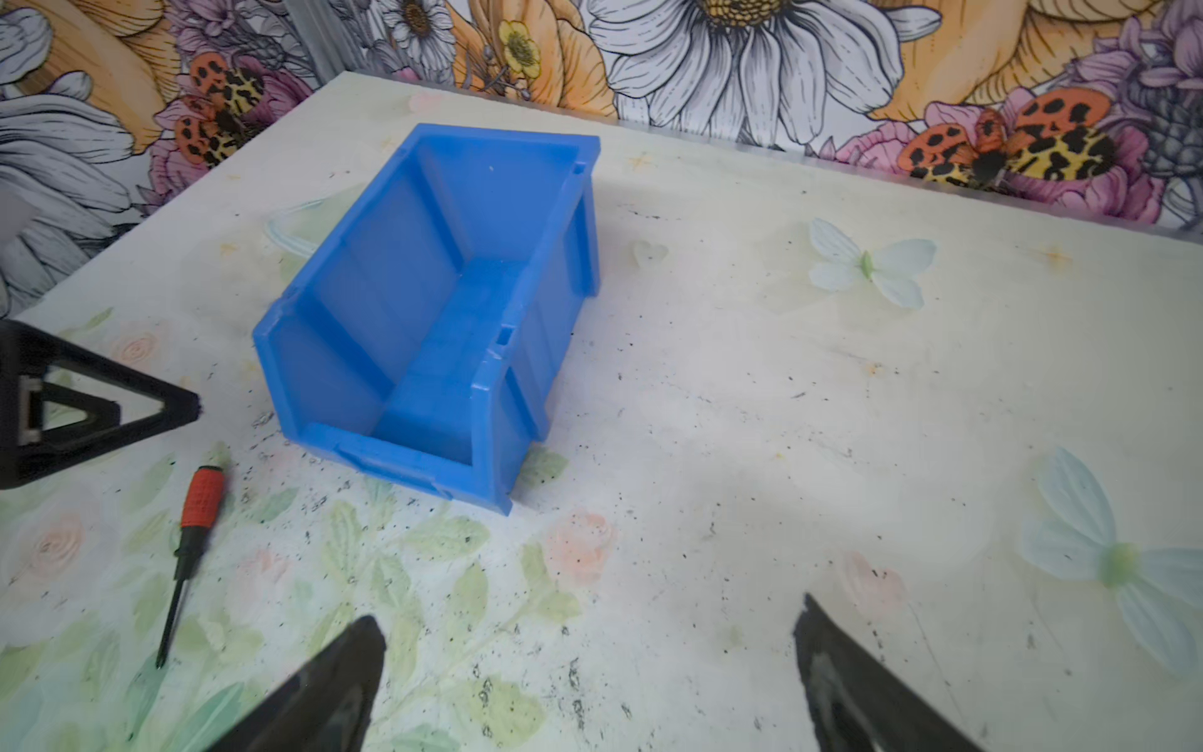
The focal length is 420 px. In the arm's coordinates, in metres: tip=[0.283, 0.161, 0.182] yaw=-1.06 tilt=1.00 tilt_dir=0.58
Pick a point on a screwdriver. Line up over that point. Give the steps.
Screwdriver: pixel (202, 499)
Where the gripper would land: (621, 650)
Gap right in the picture: about -0.299 m
Gap up in the picture: about 0.092 m
Picture right, in the arm's axes = (cos(yaw), sin(yaw)) = (cos(-1.06), sin(-1.06)) = (0.489, -0.872)
Picture up, in the arm's axes = (-sin(yaw), cos(yaw)) = (0.872, 0.489)
Move = gap right * picture right + gap up * picture up = -0.299 * (0.489, -0.872) + 0.092 * (0.872, 0.489) = (-0.066, 0.306) m
New position = tip + move = (0.283, 0.161) + (-0.066, 0.306) = (0.217, 0.467) m
Length of the move = sqrt((-0.066)^2 + 0.306^2) = 0.313 m
Lined up to begin with (within 0.02 m)? 0.313 >= 0.02, so no
